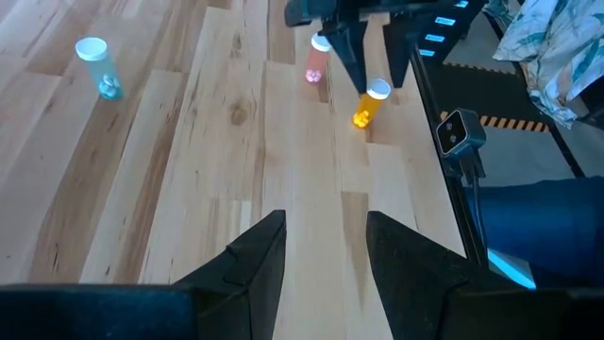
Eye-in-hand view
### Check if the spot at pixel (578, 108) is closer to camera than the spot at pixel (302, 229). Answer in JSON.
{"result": false}

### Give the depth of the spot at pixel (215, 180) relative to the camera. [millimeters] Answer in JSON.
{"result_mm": 313}

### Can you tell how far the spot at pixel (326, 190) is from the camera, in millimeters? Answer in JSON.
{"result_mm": 332}

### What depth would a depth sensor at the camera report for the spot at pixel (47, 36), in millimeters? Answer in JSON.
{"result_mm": 364}

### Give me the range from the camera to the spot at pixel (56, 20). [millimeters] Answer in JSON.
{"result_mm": 380}

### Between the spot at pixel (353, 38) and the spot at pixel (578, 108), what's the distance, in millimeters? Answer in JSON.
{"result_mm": 2465}

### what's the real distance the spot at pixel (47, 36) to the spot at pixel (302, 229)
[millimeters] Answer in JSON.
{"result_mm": 383}

